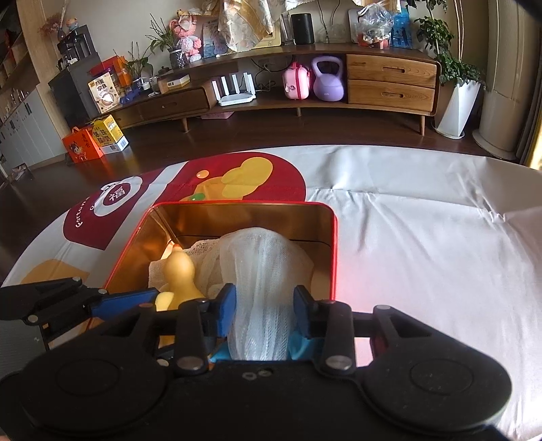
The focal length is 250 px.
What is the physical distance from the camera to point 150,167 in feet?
4.640

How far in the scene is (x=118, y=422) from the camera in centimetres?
3.1

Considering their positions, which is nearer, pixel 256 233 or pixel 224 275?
pixel 224 275

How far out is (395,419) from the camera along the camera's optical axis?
34 mm

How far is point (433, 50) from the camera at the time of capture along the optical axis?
91.0cm

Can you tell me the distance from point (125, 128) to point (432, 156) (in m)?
2.265

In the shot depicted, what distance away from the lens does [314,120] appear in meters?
1.415

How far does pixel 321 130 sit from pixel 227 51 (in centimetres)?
80.2

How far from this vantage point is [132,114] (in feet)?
5.090

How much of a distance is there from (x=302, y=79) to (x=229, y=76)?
48.6 cm

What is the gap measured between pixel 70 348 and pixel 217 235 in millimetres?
209

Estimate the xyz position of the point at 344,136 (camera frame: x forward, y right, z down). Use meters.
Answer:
(1.253, 0.427, -0.509)

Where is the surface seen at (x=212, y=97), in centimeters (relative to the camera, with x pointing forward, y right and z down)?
(141.2, -33.5, -84.5)

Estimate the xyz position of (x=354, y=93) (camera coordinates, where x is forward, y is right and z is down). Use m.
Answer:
(1.141, 0.476, -0.732)

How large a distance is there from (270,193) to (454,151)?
134.8 cm

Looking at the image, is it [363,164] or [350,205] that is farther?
[363,164]

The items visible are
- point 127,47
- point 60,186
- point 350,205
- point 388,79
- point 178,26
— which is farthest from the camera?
point 60,186

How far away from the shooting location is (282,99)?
4.472 ft

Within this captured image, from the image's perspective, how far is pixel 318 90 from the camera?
1.212 m

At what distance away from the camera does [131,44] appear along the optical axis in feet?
4.533

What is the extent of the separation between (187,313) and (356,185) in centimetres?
26.5

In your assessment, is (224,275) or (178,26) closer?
(224,275)

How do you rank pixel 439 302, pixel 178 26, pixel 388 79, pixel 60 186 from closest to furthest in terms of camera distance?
pixel 439 302
pixel 388 79
pixel 178 26
pixel 60 186
